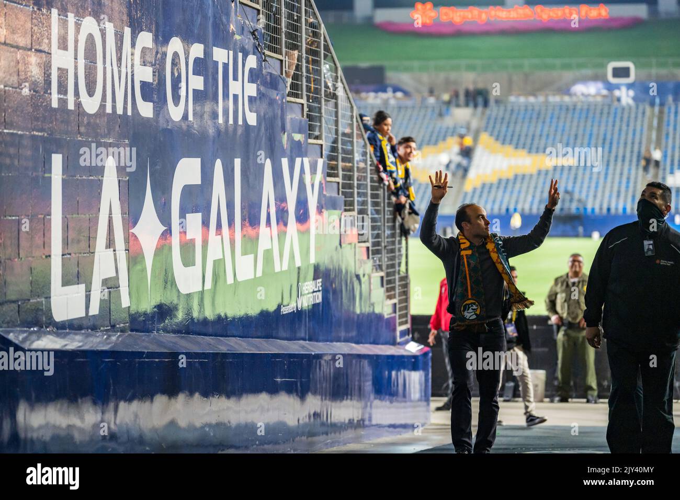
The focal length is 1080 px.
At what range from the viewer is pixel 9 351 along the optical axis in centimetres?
428

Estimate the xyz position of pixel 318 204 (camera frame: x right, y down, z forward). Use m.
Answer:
(-0.17, -0.37, 8.89)

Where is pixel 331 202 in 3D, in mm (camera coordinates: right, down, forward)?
(-74, -409, 9219)

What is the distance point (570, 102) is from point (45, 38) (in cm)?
4971

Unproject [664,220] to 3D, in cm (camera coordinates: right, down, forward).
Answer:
(185, -17, 616)

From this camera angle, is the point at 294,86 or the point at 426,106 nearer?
the point at 294,86

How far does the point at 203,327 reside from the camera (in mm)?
6512

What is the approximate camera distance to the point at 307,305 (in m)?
8.53

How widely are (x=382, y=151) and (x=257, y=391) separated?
4.88 meters

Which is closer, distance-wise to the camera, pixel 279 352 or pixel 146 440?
pixel 146 440

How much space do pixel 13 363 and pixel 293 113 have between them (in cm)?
452

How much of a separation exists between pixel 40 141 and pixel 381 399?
618 cm

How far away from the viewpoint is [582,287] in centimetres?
1295

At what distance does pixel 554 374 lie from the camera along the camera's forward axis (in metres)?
14.2

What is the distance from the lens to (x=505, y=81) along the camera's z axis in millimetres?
54125

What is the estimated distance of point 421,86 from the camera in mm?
55844

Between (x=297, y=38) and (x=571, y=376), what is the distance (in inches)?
262

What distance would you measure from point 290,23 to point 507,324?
4.07 metres

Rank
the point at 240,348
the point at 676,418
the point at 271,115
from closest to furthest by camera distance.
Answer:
the point at 240,348
the point at 271,115
the point at 676,418

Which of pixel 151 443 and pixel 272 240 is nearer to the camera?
pixel 151 443

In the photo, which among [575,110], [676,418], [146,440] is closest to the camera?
[146,440]

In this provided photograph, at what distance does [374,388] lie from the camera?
1014 centimetres

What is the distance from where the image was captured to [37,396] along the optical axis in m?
4.41
